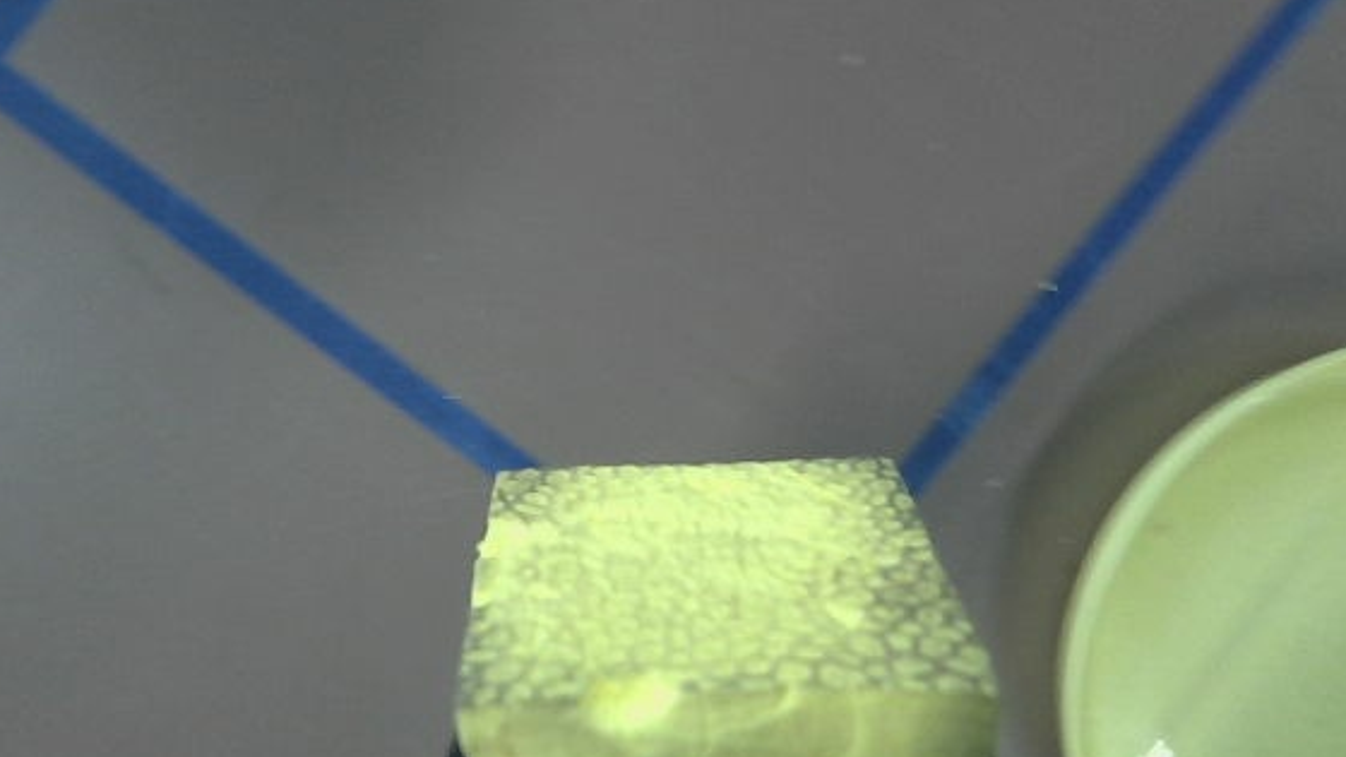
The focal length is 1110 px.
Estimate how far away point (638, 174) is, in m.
0.273
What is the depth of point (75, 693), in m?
0.273
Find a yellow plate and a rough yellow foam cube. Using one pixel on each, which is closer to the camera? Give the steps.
Yellow plate: pixel (1222, 688), depth ≈ 30.6 cm
Rough yellow foam cube: pixel (729, 683), depth ≈ 11.9 cm
Comparison: 11.9 < 30.6
Closer: rough yellow foam cube
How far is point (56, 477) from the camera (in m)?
0.266
